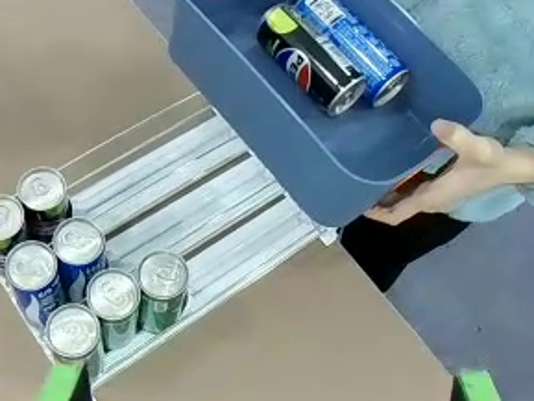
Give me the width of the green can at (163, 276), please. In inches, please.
1.8 in
